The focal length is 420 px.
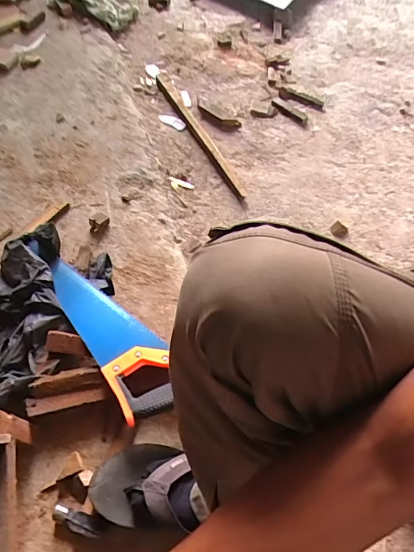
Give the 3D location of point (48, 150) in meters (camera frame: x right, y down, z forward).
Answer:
(-0.354, -0.281, 0.938)

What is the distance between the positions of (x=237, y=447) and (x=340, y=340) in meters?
0.170

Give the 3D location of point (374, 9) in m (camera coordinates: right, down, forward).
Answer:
(0.555, -0.885, 1.395)

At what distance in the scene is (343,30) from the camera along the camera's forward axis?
4.330 feet

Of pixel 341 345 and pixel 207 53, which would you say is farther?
pixel 207 53

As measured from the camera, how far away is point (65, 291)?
27.92 inches

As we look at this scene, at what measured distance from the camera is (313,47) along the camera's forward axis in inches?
48.81

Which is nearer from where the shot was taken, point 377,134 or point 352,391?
point 352,391

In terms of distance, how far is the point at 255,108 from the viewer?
1086 millimetres

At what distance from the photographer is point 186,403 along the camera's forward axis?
1.232 feet

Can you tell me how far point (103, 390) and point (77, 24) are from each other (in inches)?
40.50

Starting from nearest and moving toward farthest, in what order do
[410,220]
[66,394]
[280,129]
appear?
1. [66,394]
2. [410,220]
3. [280,129]

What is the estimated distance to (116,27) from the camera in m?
1.197

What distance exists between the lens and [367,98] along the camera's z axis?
1.139 m

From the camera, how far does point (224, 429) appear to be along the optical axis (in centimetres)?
36.7

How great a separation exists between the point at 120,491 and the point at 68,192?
58.4 cm

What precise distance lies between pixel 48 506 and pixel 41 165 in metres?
0.665

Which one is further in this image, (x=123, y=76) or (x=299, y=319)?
(x=123, y=76)

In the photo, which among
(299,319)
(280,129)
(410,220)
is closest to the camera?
(299,319)

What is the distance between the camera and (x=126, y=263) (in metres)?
0.803

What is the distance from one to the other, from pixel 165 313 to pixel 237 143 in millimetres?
489

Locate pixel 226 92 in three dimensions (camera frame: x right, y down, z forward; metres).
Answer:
(0.052, -0.484, 1.114)

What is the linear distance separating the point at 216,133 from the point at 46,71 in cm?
46.0
